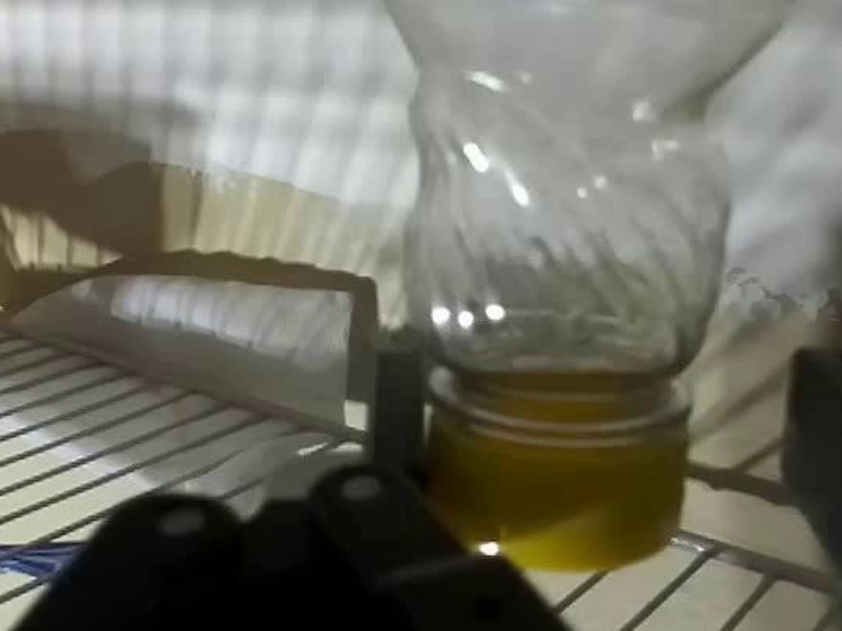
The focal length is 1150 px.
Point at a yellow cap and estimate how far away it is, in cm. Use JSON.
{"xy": [557, 463], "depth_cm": 14.5}
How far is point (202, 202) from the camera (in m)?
0.613
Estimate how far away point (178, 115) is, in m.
0.613
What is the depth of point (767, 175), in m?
0.424
